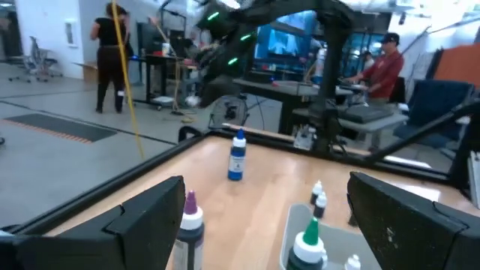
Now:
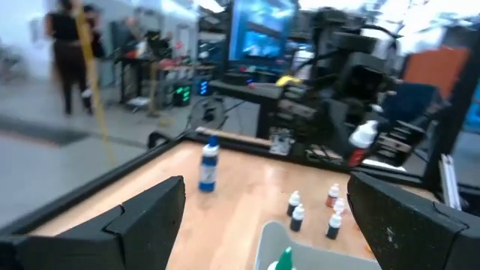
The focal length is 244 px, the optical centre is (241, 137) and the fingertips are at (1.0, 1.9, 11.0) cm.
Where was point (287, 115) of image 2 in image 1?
[310, 113]
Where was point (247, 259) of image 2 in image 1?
[275, 237]
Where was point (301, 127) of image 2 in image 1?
[324, 124]
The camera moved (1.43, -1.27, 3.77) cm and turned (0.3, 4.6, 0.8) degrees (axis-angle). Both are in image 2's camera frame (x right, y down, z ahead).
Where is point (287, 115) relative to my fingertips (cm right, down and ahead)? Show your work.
Same point in image 1: (310, 113)
Lens distortion: small
Corrected for the turn = (310, 113) rotated by (-0.3, -4.6, -0.8) degrees = (289, 114)
Disparity in x = 289 - 287 = 2 px, too small to triangulate
Depth ~ 31.9 cm
Right of the camera = (x - centre x) * depth / focal length = (287 - 241) * 31.9 / 244 = 6.0 cm
Down from the camera = (y - centre y) * depth / focal length = (115 - 137) * 31.9 / 244 = -2.9 cm
Offset = (right, down, depth) - fingertips = (6.0, -2.9, 31.9) - (1.0, 1.9, 11.0) = (5.0, -4.8, 20.9) cm
If I closed now, would that point be between the fingertips? no
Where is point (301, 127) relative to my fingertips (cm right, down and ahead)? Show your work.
Same point in image 1: (324, 124)
Lens distortion: small
Corrected for the turn = (324, 124) rotated by (-0.3, -4.6, -0.8) degrees = (302, 125)
Disparity in y = 125 - 127 = -2 px, too small to triangulate
Depth ~ 31.0 cm
Right of the camera = (x - centre x) * depth / focal length = (301 - 241) * 31.0 / 244 = 7.6 cm
Down from the camera = (y - centre y) * depth / focal length = (127 - 137) * 31.0 / 244 = -1.3 cm
Offset = (right, down, depth) - fingertips = (7.6, -1.3, 31.0) - (1.0, 1.9, 11.0) = (6.6, -3.2, 20.0) cm
If I closed now, would that point be between the fingertips? no
